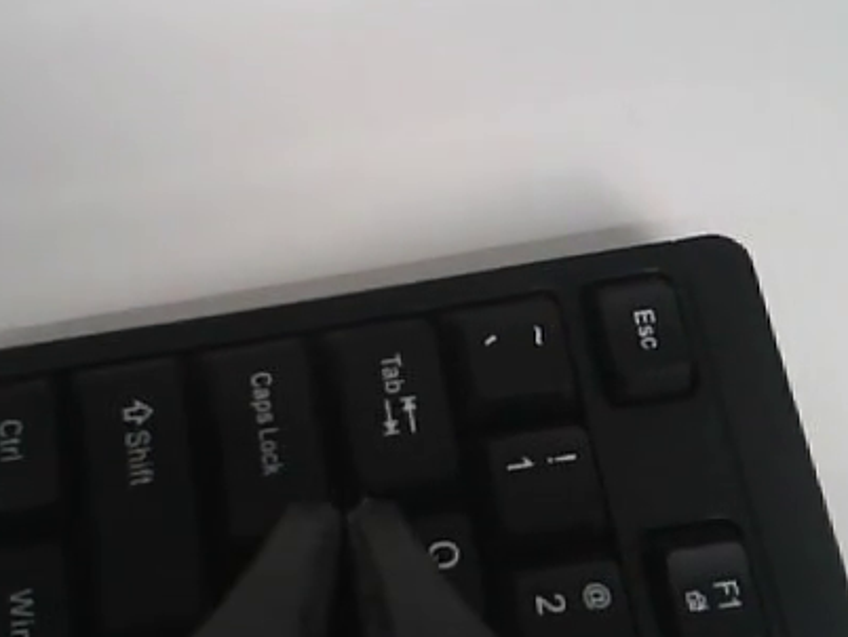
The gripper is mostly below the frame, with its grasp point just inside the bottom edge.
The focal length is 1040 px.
alignment offset from the gripper's centerline to the keyboard near (17, 448): Left by 4.7 centimeters and up by 0.6 centimeters.
fingers to the keyboard near (17, 448) forward along the approach axis: 3.7 centimeters.
